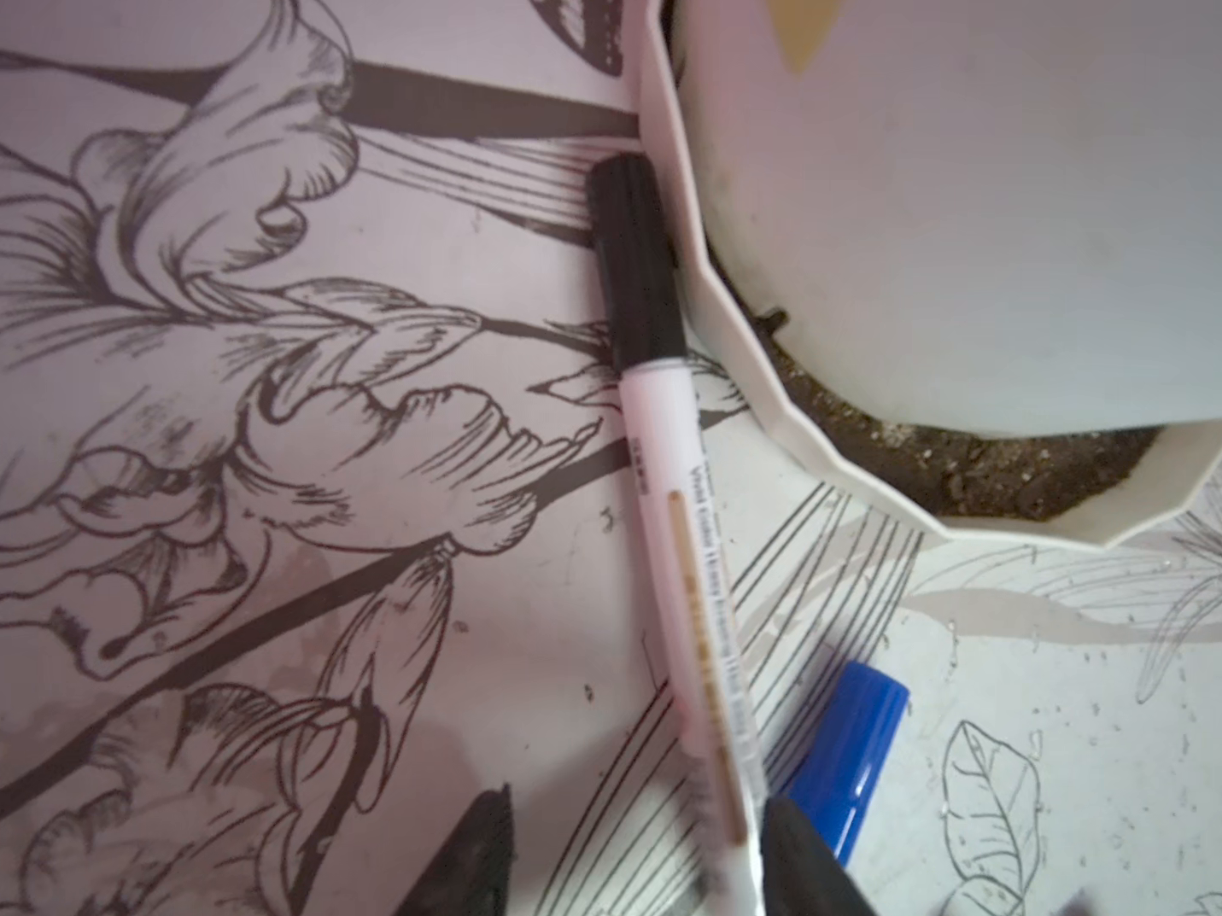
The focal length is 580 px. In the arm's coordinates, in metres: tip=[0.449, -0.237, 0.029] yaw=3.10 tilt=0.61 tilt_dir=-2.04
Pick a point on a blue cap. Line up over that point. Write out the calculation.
Blue cap: at (834, 784)
Going straight down, the gripper lands at: (608, 797)
Gap right in the picture ≈ 0.041 m
Gap up in the picture ≈ 0.001 m
Picture right, in the arm's axes = (cos(yaw), sin(yaw)) = (cos(3.10), sin(3.10)) = (-0.999, 0.042)
Picture up, in the arm's axes = (-sin(yaw), cos(yaw)) = (-0.042, -0.999)
Move = gap right · picture right + gap up · picture up = 0.041 · (-0.999, 0.042) + 0.001 · (-0.042, -0.999) = (-0.041, 0.001) m
New position = tip + move = (0.449, -0.237) + (-0.041, 0.001) = (0.408, -0.236) m
Distance to move = √((-0.041)² + 0.001²) = 0.041 m
Already lined up (within 0.02 m)? 0.041 ≥ 0.02, so no
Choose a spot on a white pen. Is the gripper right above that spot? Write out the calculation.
White pen: at (624, 201)
Going straight down, the gripper lands at: (608, 797)
Gap right in the picture ≈ 0.000 m
Gap up in the picture ≈ 0.100 m
Picture right, in the arm's axes = (cos(yaw), sin(yaw)) = (cos(3.10), sin(3.10)) = (-0.999, 0.042)
Picture up, in the arm's axes = (-sin(yaw), cos(yaw)) = (-0.042, -0.999)
Move = gap right · picture right + gap up · picture up = 0.000 · (-0.999, 0.042) + 0.100 · (-0.042, -0.999) = (-0.004, -0.100) m
New position = tip + move = (0.449, -0.237) + (-0.004, -0.100) = (0.445, -0.337) m
Distance to move = √((-0.004)² + (-0.100)²) = 0.100 m
Lined up (within 0.02 m)? 0.100 ≥ 0.02, so no
